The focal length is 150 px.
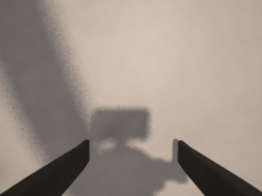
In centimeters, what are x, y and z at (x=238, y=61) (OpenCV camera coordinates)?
(11.2, -3.8, 15.8)

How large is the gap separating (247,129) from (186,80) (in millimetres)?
90

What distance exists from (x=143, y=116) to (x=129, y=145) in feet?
0.13

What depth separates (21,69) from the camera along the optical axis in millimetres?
162

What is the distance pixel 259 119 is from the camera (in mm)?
168

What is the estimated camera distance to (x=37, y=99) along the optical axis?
167mm

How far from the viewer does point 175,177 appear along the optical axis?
7.17 inches

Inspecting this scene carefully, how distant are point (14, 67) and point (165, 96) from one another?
0.17 metres

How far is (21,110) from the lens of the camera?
0.17 m

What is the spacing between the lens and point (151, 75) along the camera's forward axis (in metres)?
0.16

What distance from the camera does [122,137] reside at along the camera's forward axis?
17.4 centimetres

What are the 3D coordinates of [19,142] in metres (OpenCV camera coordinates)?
(-0.132, 0.052, 0.176)

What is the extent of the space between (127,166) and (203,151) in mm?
90

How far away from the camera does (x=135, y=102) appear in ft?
0.55

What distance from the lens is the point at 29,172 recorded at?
18.3 centimetres

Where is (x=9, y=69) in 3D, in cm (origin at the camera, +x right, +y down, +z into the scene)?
(-13.2, -3.1, 16.2)
